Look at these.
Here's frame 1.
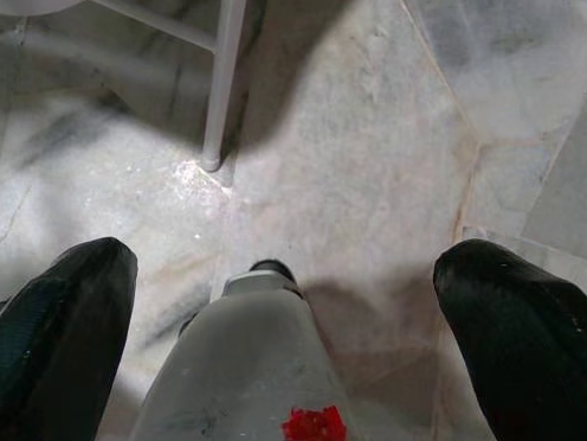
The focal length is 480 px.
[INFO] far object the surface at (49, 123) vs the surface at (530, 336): surface at (49, 123)
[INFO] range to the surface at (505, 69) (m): 0.616
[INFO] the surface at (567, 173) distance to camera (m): 0.620
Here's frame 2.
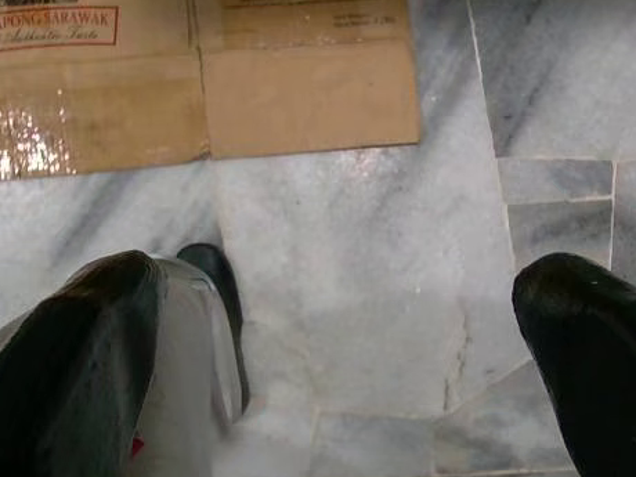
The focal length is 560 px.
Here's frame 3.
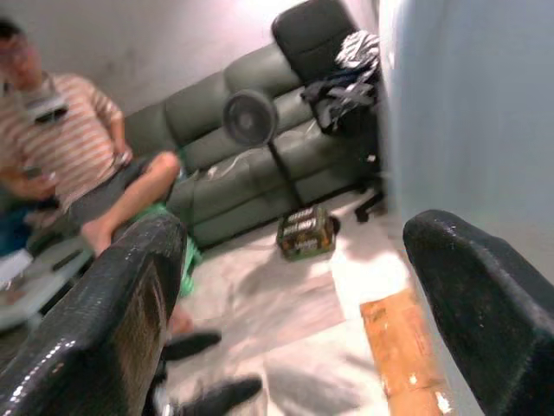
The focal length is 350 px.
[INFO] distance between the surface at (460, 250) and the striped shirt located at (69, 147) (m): 1.426
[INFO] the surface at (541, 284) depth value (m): 0.063
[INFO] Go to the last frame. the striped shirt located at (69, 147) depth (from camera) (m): 1.247
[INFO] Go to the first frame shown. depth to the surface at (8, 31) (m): 0.581
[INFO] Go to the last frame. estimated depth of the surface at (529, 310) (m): 0.058
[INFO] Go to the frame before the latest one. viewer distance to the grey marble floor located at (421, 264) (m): 0.617
